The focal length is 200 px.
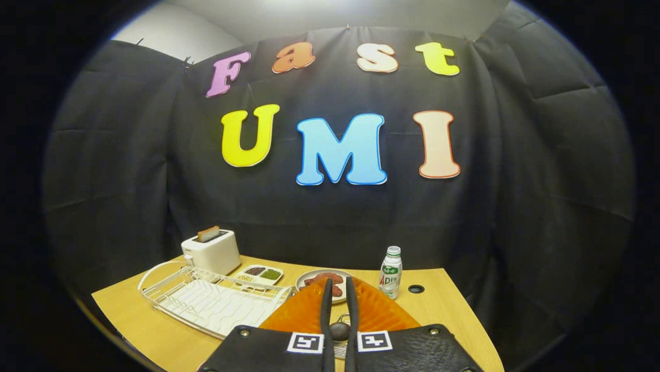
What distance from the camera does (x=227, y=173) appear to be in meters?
0.838

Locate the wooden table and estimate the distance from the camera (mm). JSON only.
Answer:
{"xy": [441, 308], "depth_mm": 406}

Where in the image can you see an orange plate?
[372, 314]

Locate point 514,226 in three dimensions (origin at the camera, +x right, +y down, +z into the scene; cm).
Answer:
(67.5, 15.6, 50.4)

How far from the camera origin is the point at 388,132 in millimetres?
712

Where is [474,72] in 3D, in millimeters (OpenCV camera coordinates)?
(650, -626, 613)

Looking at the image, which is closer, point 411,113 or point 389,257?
point 389,257

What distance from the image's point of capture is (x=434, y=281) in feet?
1.877

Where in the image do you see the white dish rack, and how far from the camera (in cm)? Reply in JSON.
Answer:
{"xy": [210, 299], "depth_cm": 44.1}

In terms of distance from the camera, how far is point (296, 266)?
74.9 centimetres

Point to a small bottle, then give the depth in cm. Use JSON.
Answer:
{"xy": [391, 272], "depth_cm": 47.3}

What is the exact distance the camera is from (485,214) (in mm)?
640

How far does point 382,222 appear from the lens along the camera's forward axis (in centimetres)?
72.4

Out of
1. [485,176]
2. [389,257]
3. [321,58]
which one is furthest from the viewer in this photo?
[321,58]

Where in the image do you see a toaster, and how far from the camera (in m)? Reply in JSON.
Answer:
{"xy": [210, 251], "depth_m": 0.559}

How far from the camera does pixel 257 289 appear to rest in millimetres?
543

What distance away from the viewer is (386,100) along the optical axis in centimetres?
71.4

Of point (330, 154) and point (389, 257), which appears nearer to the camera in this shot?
point (389, 257)

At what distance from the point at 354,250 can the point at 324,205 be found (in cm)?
23.2

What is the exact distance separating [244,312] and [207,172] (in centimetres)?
73.2

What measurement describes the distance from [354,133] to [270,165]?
0.363 meters

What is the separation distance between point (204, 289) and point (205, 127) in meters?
0.851
